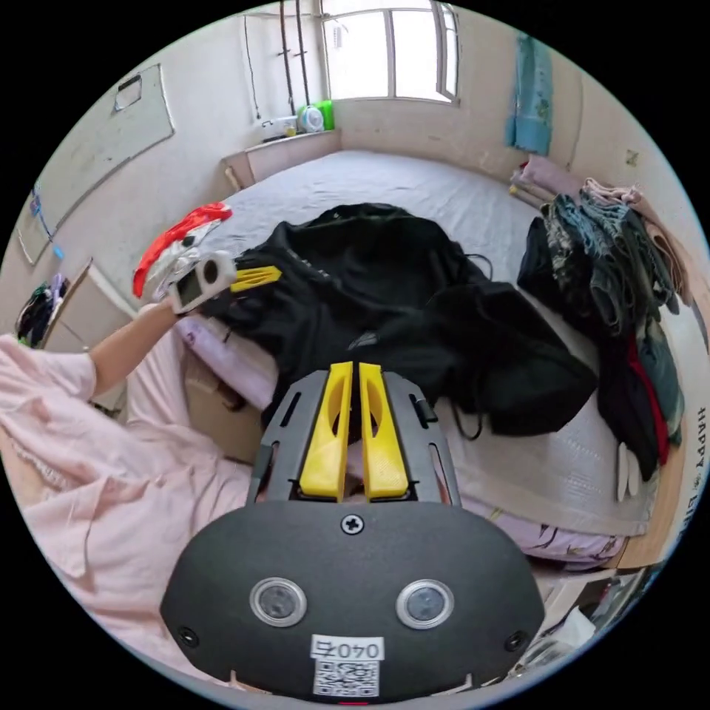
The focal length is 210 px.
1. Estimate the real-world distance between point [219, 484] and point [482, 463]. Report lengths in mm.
430 mm
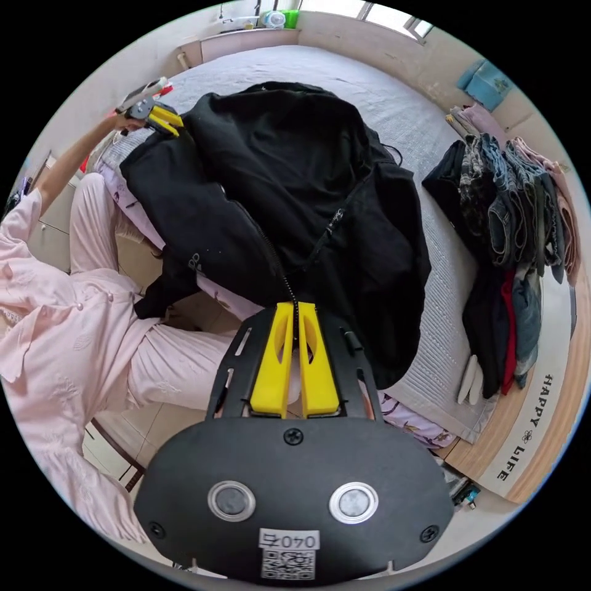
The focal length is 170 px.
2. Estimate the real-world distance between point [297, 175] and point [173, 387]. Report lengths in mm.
431 mm
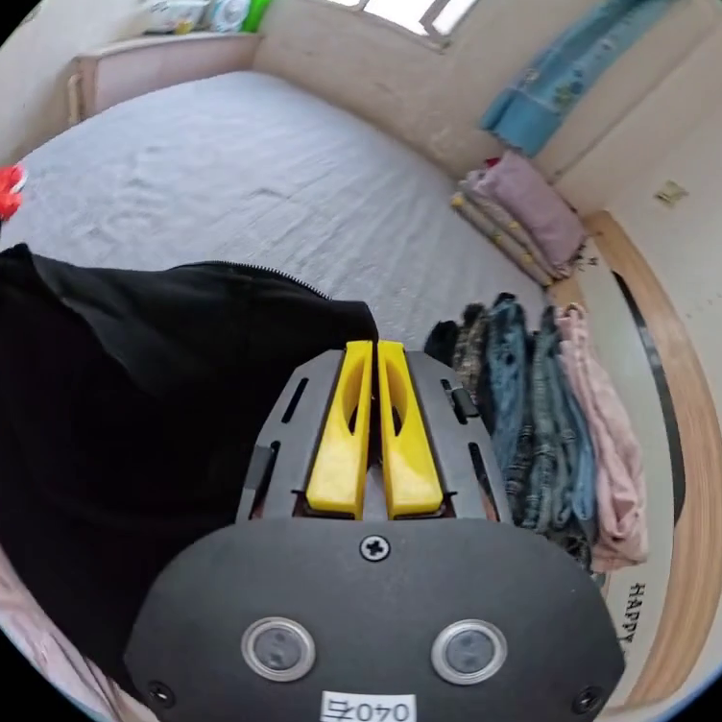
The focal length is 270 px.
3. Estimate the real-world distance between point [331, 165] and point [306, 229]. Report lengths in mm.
394 mm
